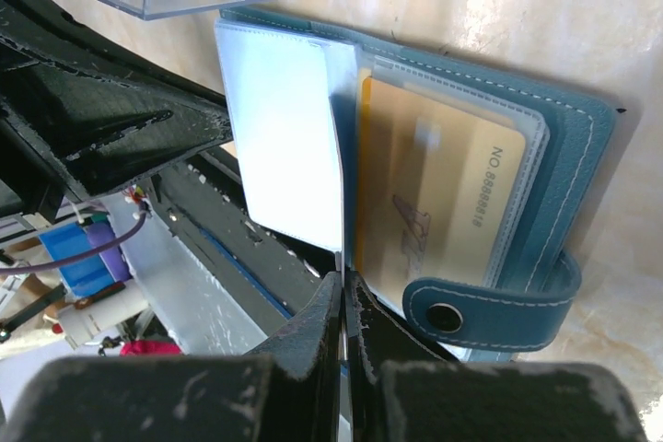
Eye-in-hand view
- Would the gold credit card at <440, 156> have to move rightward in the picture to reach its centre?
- No.
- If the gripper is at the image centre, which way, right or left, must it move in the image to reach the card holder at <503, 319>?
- Right.
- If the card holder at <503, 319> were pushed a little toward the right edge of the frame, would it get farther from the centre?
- Yes.
